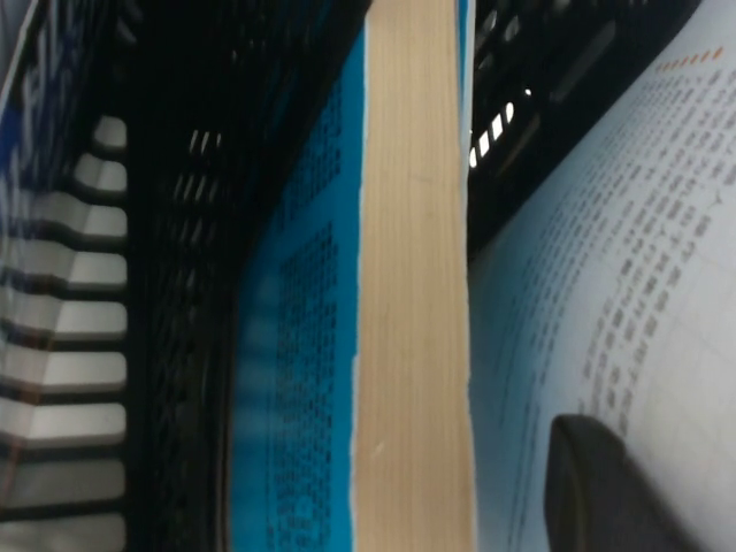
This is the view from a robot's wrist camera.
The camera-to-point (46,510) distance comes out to 313 millimeters.
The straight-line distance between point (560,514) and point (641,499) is 21 millimeters.
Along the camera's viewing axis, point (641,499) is 83 millimeters out.
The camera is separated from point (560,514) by 102 millimeters.
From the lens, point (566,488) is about 97 millimeters away.
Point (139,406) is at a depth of 345 millimeters.
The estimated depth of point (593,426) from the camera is 104 millimeters.
